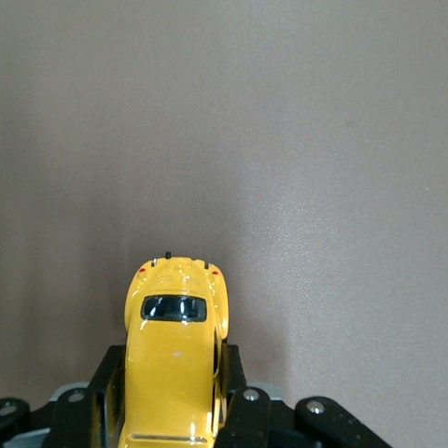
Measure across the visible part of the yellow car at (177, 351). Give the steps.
True size ≈ 3.6 cm
Edges: (126, 349), (220, 353)
Size in the image = √((220 − 126)² + (353 − 349)²) = 94 px
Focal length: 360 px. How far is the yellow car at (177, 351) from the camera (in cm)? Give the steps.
Distance from the camera = focal length × true size / size in the image = 360 × 3.6 / 94 = 13.8 cm
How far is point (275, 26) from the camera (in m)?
0.185
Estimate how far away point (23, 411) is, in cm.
10.8
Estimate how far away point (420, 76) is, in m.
0.179
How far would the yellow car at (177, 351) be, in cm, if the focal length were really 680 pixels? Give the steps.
Distance from the camera = focal length × true size / size in the image = 680 × 3.6 / 94 = 26.0 cm
